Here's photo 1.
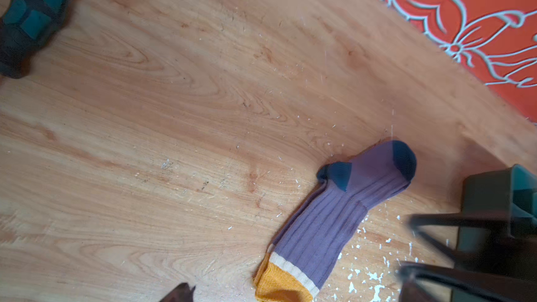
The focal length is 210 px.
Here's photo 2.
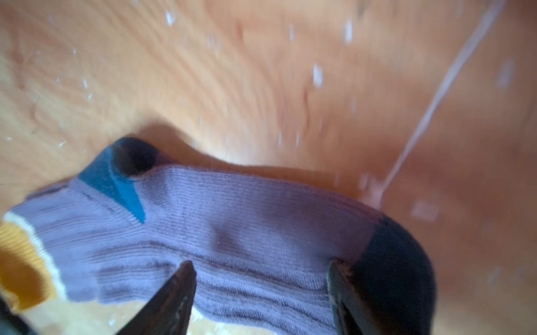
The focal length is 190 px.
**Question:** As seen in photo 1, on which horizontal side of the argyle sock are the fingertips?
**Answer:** left

